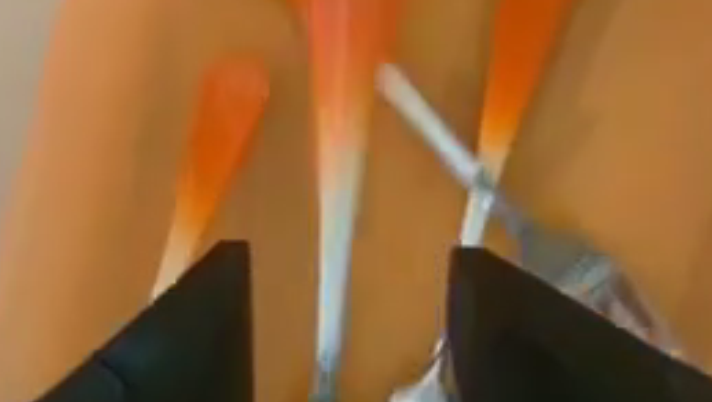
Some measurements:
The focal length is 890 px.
- Is the separation between the point at 364,331 and the camera under 600 mm?
- yes
- Is the separation between the point at 97,301 and the camera under 120 mm?
- no
- Is the separation between the point at 48,42 and the camera under 500 mm?
- yes
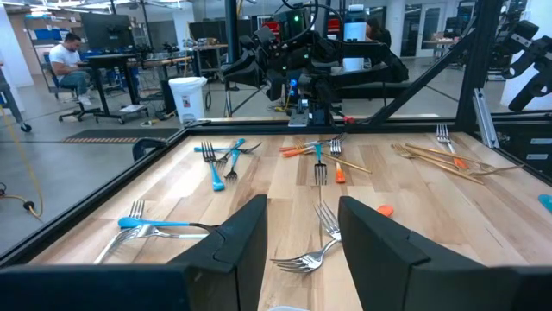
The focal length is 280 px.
- Is the separation between the point at 103,108 and the camera under 10000 mm?
- yes
- Is the separation between the point at 216,146 and the camera under 1000 mm?
- yes
- Is the separation between the point at 366,281 and the camera under 40 mm?
- no
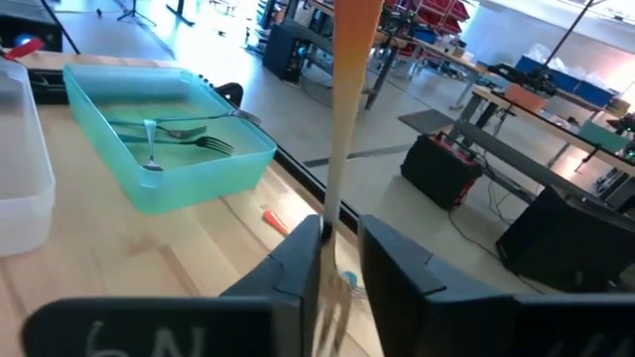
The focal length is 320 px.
- Is the separation between the point at 281,120 and the camera under 1000 mm?
- no
- Is the separation between the point at 120,269 and the camera under 600 mm?
- yes
- Is the separation between the point at 89,33 and the camera under 7000 mm?
- yes
